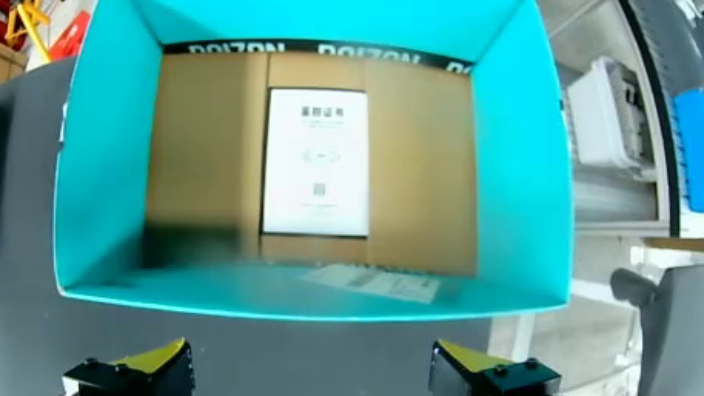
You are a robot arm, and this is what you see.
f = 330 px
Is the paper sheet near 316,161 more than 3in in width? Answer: Yes
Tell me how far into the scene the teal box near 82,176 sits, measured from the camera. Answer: Approximately 8.6in
